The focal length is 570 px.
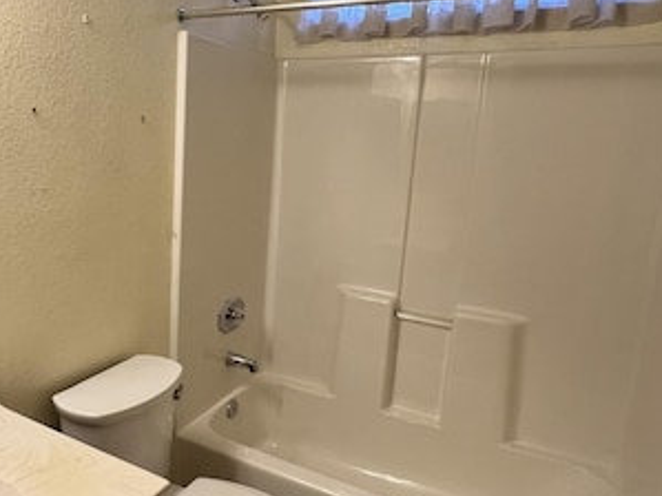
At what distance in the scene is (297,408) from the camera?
2.54m

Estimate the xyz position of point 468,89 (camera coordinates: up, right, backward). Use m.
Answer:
(0.58, 0.46, -2.23)

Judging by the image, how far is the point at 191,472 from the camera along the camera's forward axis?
1.95 metres

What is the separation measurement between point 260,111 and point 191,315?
885mm

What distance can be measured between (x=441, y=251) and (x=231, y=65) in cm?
107

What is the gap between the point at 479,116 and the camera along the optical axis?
2238 mm

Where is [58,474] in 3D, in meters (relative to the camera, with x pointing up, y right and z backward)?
(-0.44, -0.53, -1.01)

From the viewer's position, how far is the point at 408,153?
7.63 feet

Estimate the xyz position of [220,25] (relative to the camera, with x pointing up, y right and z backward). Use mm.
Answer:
(783, -407, -1963)

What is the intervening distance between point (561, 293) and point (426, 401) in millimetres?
654

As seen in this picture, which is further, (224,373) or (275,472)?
(224,373)

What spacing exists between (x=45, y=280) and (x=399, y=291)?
1448mm

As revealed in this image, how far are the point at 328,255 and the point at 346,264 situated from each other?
8 cm

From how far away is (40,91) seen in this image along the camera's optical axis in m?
1.27

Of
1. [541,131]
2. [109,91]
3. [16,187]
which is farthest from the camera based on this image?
[541,131]

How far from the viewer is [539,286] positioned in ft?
7.43

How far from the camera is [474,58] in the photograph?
221 centimetres

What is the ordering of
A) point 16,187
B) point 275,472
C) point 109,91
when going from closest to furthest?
point 16,187
point 109,91
point 275,472

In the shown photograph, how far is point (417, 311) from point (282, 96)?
3.46ft

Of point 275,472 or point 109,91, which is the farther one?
point 275,472

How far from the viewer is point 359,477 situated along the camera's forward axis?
2417mm

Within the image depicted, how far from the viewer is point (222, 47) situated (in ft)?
6.43
